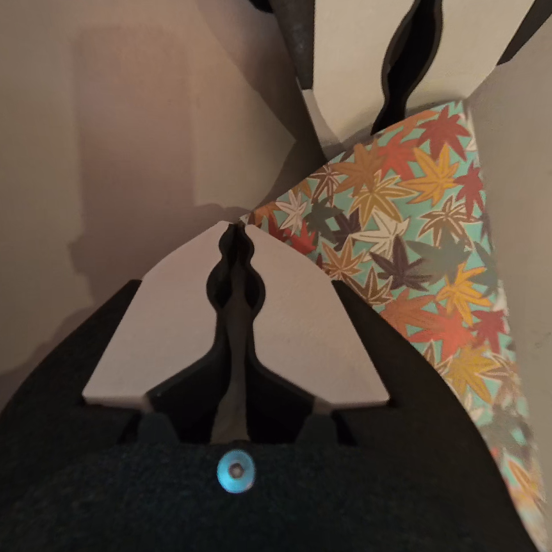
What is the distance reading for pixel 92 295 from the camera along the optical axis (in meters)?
0.140

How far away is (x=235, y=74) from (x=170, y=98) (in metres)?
0.031

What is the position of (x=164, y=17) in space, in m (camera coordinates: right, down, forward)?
(-0.050, -0.115, 0.125)

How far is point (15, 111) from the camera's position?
0.122 meters

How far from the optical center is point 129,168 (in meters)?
0.133

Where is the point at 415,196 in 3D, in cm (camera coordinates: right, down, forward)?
(4.3, -2.6, 10.4)

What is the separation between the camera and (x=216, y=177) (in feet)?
0.459

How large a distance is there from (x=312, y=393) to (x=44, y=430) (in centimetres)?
5.1

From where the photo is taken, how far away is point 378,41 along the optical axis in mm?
87

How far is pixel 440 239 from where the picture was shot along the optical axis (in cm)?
10.3

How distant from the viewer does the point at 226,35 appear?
13.0 cm

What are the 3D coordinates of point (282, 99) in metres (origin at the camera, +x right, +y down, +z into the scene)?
(0.002, -0.081, 0.139)

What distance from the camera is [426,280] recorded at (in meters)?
0.105

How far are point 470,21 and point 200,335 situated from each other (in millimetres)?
111

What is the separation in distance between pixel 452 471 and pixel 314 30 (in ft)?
0.341

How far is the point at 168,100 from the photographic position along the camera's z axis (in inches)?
5.16
